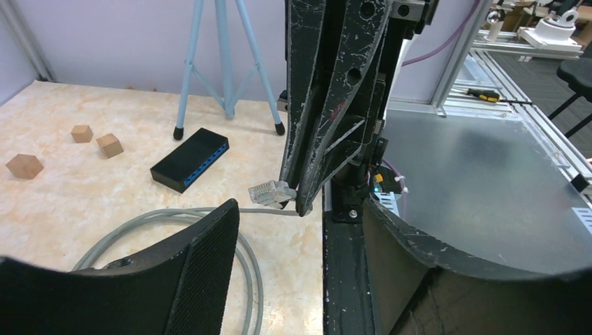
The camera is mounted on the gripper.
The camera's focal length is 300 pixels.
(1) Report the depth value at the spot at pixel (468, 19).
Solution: 64.0 cm
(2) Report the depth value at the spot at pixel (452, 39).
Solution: 67.5 cm
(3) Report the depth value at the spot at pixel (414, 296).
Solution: 8.2 cm
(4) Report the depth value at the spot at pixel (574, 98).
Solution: 165.3 cm
